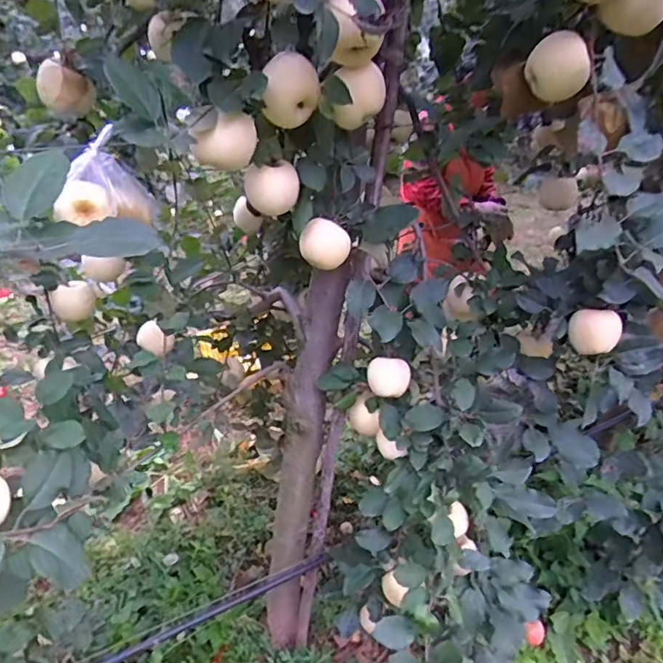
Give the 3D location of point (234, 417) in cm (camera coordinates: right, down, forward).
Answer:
(-29.8, 26.4, 163.6)

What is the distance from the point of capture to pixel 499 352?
95.2 cm

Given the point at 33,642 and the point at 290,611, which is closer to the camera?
the point at 33,642

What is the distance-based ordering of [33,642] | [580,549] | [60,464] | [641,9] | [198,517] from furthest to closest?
[198,517] → [580,549] → [33,642] → [60,464] → [641,9]

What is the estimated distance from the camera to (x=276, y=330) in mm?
1540

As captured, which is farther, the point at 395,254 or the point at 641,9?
the point at 395,254

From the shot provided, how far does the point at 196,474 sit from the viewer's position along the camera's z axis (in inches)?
74.78

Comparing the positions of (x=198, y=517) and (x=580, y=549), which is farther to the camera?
(x=198, y=517)

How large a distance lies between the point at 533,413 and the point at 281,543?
654 millimetres

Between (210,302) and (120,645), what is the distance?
2.759ft

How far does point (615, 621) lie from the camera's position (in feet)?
4.528

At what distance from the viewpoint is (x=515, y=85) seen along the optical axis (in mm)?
945

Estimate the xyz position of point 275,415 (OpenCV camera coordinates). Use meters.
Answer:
(-0.172, 0.260, 1.640)

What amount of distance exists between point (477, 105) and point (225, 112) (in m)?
0.889

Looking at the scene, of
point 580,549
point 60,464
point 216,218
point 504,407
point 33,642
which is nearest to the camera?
point 60,464

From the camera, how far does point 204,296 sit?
1288mm

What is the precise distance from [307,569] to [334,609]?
263 mm

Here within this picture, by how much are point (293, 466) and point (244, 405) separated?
0.472 m

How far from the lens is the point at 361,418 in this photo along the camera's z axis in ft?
3.490

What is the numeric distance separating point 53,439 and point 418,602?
2.074 ft

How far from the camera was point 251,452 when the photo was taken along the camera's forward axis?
195.5cm

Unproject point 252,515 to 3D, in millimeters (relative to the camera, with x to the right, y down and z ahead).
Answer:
(-260, 602, 1743)

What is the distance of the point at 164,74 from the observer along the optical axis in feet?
1.939
